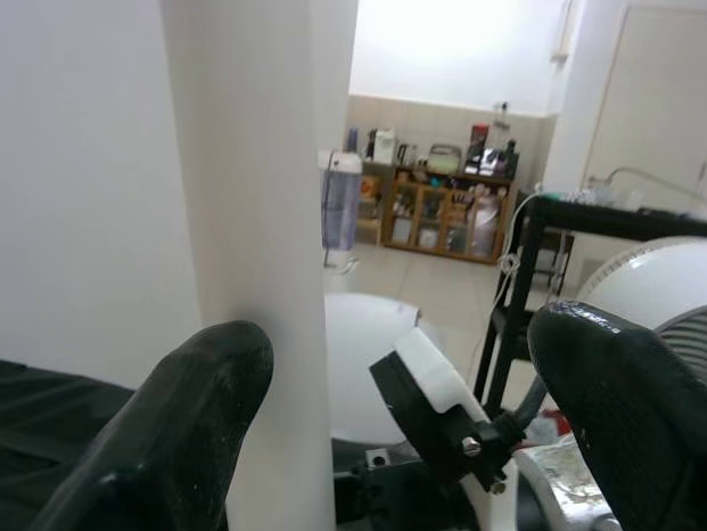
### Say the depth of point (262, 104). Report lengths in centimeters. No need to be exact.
roughly 9 centimeters

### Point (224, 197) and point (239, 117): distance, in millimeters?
roughly 17 millimeters

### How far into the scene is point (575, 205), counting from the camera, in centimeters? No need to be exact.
roughly 82 centimeters

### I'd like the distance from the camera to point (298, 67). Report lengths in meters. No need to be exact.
roughly 0.10 meters

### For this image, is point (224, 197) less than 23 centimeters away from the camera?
yes

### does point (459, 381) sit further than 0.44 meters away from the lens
no

